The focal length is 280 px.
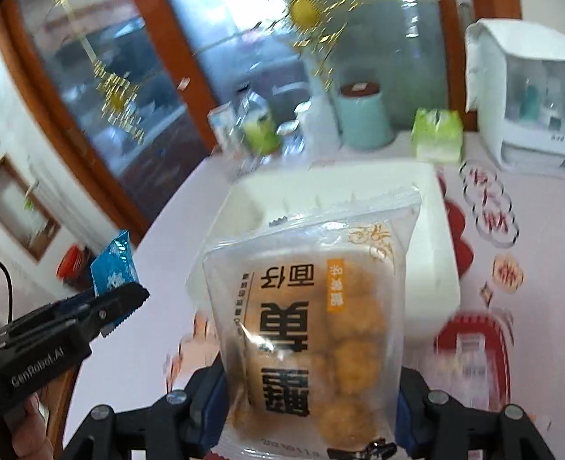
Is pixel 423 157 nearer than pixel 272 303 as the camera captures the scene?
No

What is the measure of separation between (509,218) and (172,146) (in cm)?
102.8

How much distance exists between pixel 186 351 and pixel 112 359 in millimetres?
192

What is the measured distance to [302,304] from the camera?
8.7 centimetres

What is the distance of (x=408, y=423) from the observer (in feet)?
0.19

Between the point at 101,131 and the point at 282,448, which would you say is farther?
the point at 101,131

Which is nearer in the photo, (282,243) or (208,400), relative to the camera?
(208,400)

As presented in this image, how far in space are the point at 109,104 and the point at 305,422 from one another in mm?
1090

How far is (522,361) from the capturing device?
19.2 cm

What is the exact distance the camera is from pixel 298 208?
47.6 centimetres

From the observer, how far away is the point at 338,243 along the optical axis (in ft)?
0.31

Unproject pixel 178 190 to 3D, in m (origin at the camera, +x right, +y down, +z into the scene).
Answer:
(-0.296, -0.119, 0.744)

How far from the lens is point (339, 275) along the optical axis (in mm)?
88

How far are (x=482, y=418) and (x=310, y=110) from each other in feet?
1.95

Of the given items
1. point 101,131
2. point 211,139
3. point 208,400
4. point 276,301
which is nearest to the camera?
point 208,400

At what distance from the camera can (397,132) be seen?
0.59 metres

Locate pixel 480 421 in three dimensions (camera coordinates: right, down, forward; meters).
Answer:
(0.058, 0.054, 0.050)

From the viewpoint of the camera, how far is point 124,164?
1053 millimetres

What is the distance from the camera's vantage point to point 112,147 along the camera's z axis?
38.98 inches

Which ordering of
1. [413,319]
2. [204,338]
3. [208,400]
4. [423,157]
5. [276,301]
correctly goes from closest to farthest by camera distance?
[208,400] < [276,301] < [413,319] < [204,338] < [423,157]

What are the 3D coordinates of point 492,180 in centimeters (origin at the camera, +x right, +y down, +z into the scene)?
(37.9, -10.9, 39.2)

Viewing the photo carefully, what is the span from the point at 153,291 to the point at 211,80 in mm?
550

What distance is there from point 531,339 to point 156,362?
1.739 feet
